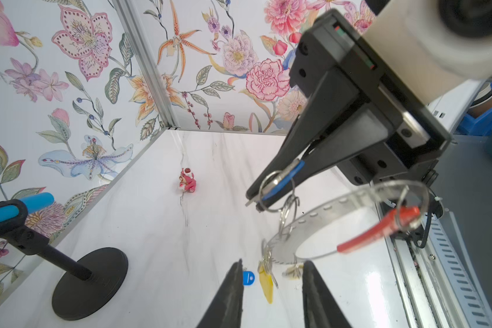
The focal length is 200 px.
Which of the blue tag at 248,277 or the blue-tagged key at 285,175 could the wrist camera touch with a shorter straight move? The blue-tagged key.
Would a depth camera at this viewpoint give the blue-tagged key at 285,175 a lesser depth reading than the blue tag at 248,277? Yes.
